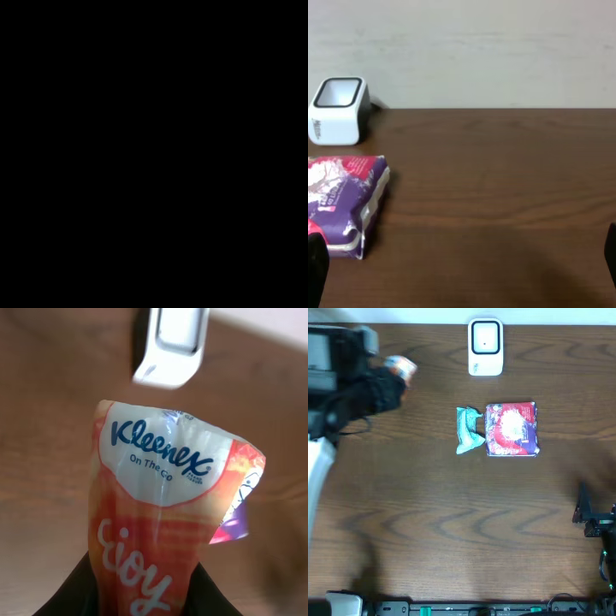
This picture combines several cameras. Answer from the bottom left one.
the scanner at 172,342 z-depth (m): 0.378
measured depth of the orange Kleenex tissue pack at 168,513 (m): 0.070
the spot at 194,580 distance from lens (m): 0.069
